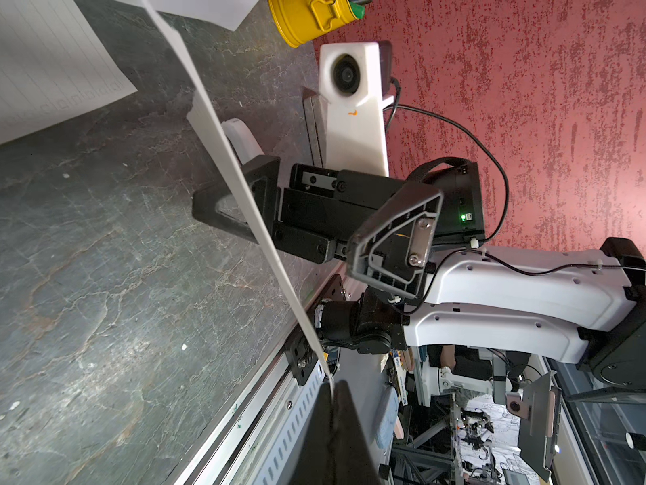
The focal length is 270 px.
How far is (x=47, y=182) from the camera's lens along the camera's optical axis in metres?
0.18

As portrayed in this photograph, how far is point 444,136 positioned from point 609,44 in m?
0.27

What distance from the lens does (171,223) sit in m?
0.25

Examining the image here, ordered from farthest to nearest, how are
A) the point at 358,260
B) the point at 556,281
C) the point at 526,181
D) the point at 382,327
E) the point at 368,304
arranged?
the point at 526,181
the point at 368,304
the point at 382,327
the point at 556,281
the point at 358,260

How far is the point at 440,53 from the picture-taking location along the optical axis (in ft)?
1.71

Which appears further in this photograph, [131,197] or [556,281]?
[556,281]

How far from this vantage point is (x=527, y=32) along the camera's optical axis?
18.13 inches

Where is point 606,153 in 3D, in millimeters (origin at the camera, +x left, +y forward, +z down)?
(-520, 474, -152)

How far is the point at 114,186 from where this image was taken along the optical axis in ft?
0.69

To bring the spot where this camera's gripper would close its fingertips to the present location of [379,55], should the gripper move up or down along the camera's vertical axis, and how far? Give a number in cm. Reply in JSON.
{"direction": "up", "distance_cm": 15.7}

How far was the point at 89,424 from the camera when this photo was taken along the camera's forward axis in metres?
0.18

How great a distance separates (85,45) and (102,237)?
0.13 m

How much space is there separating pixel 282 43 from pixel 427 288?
0.41 m

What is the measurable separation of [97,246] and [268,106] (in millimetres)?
277

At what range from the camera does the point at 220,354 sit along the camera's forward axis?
282 millimetres

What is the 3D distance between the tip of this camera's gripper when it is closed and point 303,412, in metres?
0.36

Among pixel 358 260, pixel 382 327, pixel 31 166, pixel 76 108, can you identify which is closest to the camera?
pixel 358 260

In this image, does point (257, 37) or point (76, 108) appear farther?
point (257, 37)

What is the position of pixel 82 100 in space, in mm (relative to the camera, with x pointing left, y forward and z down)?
(166, 195, -92)

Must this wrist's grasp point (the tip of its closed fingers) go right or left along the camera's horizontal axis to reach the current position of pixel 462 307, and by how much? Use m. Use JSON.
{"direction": "right", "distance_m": 0.160}

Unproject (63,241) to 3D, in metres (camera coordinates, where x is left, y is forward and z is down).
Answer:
(0.165, 0.181, -0.001)

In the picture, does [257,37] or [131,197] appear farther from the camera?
[257,37]

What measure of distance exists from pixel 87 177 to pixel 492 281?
351 mm

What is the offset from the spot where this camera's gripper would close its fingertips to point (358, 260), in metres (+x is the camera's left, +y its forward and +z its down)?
(-0.011, 0.022, -0.043)

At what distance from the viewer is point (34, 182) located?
17.1cm

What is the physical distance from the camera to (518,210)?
1.842ft

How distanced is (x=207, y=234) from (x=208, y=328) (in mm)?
86
